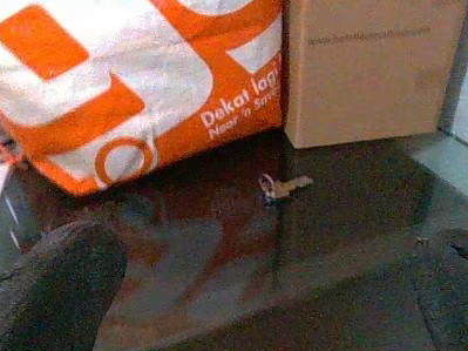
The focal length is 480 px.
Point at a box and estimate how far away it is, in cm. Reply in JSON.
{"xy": [379, 28], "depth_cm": 47.3}
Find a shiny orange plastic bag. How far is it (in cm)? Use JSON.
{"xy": [121, 40], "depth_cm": 41.4}
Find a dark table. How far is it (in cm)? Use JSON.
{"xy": [379, 241], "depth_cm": 41.5}
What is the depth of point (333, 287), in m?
0.380
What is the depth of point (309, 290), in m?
0.377
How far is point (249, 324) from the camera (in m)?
0.368
